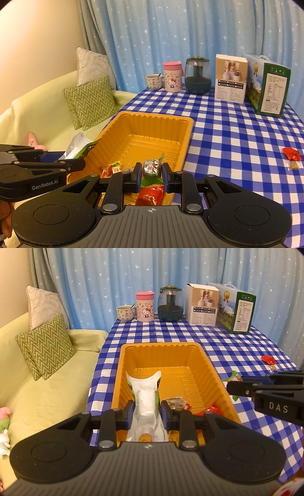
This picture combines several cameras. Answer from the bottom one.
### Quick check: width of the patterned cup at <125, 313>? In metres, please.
roughly 0.082 m

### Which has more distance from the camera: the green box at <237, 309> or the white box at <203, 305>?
the white box

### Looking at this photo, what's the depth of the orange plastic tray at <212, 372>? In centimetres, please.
roughly 28.3 cm

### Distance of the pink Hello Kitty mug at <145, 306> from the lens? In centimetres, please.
roughly 60.6 cm

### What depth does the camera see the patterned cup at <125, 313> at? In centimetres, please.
roughly 62.5 cm

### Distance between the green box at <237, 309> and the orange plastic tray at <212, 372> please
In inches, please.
roughly 15.7 in

